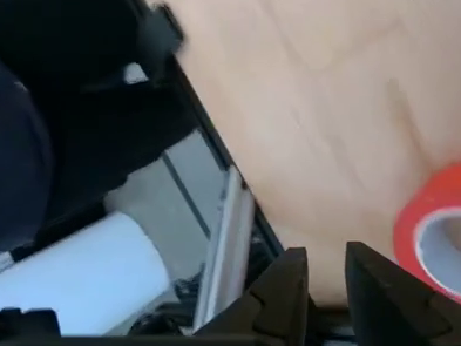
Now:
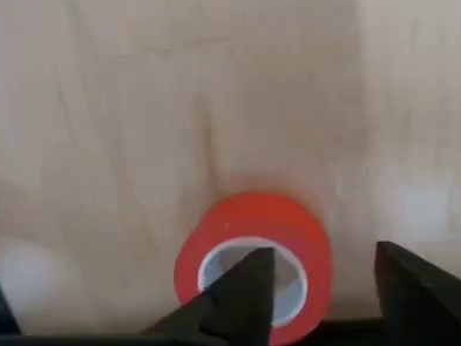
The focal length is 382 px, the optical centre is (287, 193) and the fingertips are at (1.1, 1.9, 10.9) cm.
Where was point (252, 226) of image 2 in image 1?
out of view
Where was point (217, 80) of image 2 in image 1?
[401, 63]
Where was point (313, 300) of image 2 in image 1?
out of view
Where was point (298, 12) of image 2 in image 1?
out of view
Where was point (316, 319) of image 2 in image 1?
out of view
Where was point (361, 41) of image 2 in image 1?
out of view
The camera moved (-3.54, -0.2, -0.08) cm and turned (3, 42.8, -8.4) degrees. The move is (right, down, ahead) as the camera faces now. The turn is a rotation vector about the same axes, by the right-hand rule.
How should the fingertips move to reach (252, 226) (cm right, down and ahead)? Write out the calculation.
Match in image 1: out of view, so can't triangulate
Depth ~ 13.6 cm
Right of the camera = (x - centre x) * depth / focal length = (252 - 287) * 13.6 / 382 = -1.2 cm
Down from the camera = (y - centre y) * depth / focal length = (226 - 193) * 13.6 / 382 = 1.2 cm
From the fingertips = (right, down, depth) - fingertips = (-1.2, 1.2, 13.6) - (1.1, 1.9, 10.9) = (-2.3, -0.7, 2.7) cm
Between the fingers? no
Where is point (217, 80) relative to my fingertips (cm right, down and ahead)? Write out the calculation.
Match in image 1: (401, 63)
Lens distortion: small
With the camera's turn undone = (401, 63) rotated by (-3, -42.8, 8.4) degrees = (119, 76)
Parallax in x = 119 - 217 = -98 px
Pixels from centre = 119 - 287 = -168 px
Depth = (focal length * move right - pixels from centre * move ahead) / parallax = (382 * (-3.54) - (-168) * (-0.08)) / (-98) = (-1352.28 - 13.44) / (-98) = -1365.72 / (-98) = 13.9 cm
Right of the camera = (x - centre x) * depth / focal length = (217 - 287) * 13.9 / 382 = -2.5 cm
Down from the camera = (y - centre y) * depth / focal length = (80 - 193) * 13.9 / 382 = -4.1 cm
From the fingertips = (right, down, depth) - fingertips = (-2.5, -4.1, 13.9) - (1.1, 1.9, 10.9) = (-3.6, -6.0, 3.0) cm
Between the fingers? no
